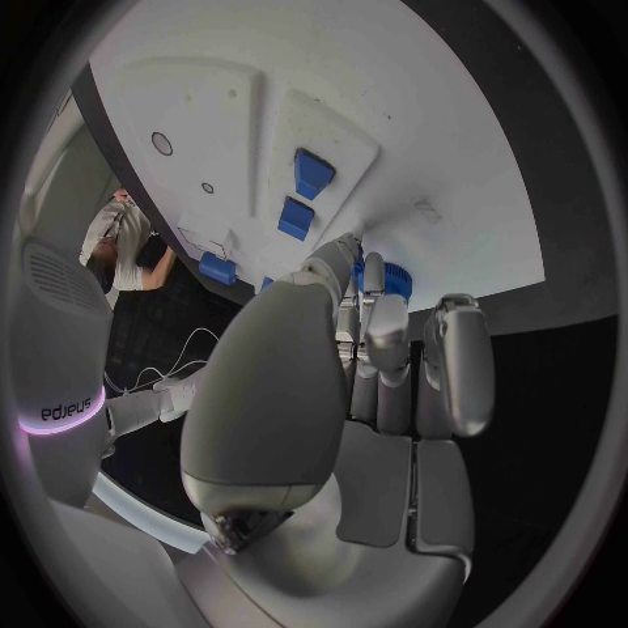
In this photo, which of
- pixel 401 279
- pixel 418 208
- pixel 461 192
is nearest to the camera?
pixel 461 192

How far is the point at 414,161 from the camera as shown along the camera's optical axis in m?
0.073

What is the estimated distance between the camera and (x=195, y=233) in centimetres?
18.6

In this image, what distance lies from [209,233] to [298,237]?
0.450ft

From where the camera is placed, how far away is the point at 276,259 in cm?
22.4

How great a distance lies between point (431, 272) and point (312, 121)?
13.8 centimetres

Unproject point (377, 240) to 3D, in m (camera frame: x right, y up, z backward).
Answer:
(0.051, 0.049, -0.136)

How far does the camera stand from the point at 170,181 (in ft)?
0.416

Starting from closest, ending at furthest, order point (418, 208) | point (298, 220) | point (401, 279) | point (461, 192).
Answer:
point (461, 192) → point (418, 208) → point (298, 220) → point (401, 279)

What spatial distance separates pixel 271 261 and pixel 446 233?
200 mm

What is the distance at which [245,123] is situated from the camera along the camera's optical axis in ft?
0.246

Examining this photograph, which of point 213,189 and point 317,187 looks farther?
point 213,189

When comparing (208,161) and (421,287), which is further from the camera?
(421,287)

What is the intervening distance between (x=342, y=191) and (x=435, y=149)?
0.059 meters

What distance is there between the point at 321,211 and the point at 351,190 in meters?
0.030

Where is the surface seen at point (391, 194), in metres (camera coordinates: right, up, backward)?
(0.048, 0.061, -0.096)

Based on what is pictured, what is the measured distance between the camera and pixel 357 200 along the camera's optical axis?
0.110 metres

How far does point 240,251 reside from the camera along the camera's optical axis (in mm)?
248

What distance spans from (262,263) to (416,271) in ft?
0.654

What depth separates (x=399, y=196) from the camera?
0.095 m

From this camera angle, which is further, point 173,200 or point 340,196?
point 173,200

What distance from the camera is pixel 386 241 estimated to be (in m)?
0.133

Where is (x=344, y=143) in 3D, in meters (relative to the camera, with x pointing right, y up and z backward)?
(0.015, 0.070, -0.074)
